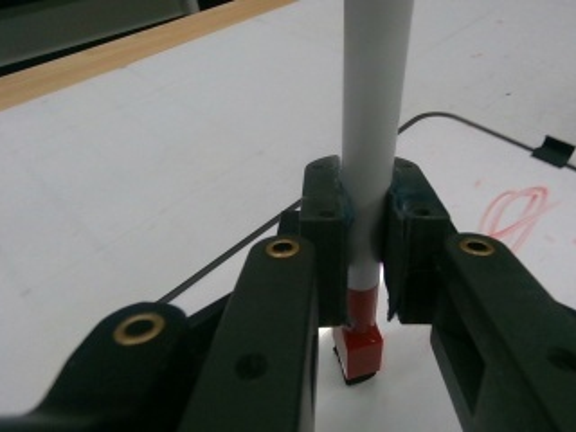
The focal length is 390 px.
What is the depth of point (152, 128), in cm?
22.9
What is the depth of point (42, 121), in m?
0.234
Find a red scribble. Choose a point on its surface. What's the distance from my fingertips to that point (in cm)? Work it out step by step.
Where the fingertips would meet: pixel (355, 199), depth: about 10.8 cm
Red scribble: pixel (519, 206), depth: about 17.9 cm
Forward = object depth - fingertip depth = 17.9 - 10.8 = 7.1 cm
Right of the fingertips: about 7.8 cm
Down from the fingertips: about 0.0 cm
Total distance = sqrt(forward^2 + right^2 + down^2) = sqrt(7.1^2 + 7.8^2 + 0.0^2) = 10.5 cm
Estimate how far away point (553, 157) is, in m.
0.201
